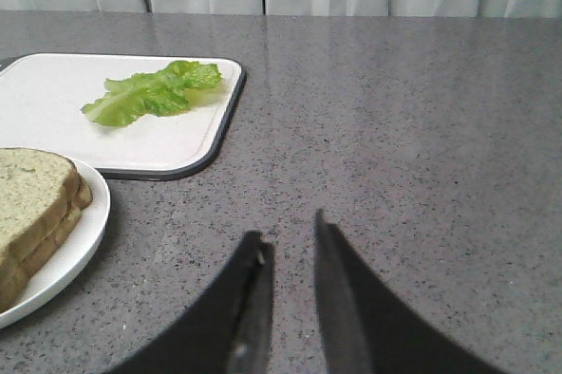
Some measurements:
how far is the plate seen at (80, 246) away from the gripper tips

280 mm

What is the fingertip distance to the bread?

293 mm

Give me the side offset to the lettuce, measured from the fingertips.

163 mm to the left

How far forward along the gripper's pointing direction does the lettuce sit relative to the gripper's fingertips?

388 mm

